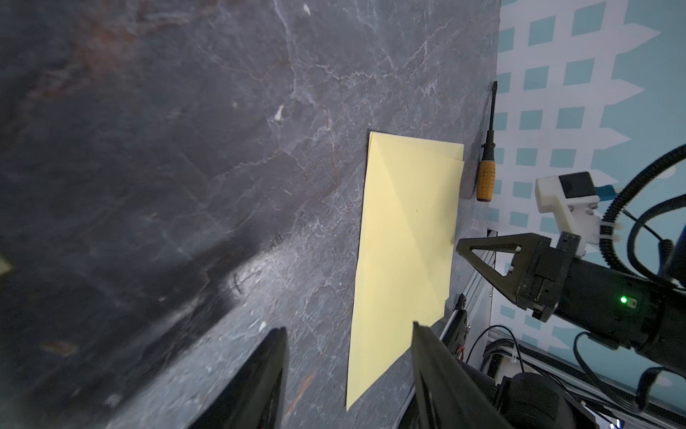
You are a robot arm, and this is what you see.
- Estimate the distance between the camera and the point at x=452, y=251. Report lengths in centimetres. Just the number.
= 32.1
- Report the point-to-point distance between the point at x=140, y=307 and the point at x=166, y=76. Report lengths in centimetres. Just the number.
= 7.2
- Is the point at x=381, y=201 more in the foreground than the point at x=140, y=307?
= No
